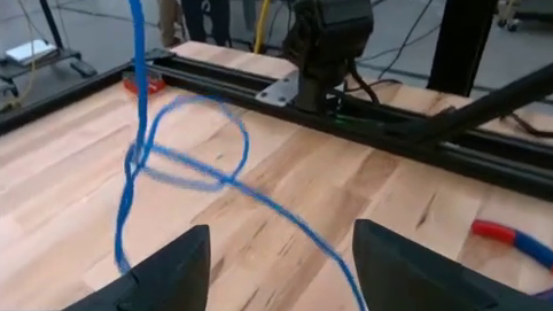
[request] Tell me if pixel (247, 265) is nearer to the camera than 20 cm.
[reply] No
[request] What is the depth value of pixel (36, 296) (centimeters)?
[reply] 28.8 cm
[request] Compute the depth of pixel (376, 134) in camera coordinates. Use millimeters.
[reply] 452 mm
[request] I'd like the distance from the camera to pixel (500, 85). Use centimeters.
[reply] 217.3 cm
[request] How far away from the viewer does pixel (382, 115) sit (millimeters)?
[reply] 489 mm
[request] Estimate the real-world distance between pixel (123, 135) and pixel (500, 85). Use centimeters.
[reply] 224.1 cm
